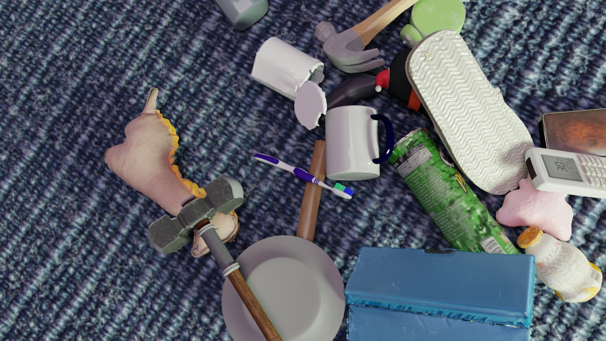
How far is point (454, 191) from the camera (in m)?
0.577
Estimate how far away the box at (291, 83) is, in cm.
66.9
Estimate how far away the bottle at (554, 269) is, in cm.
57.4
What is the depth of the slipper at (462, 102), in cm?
59.0
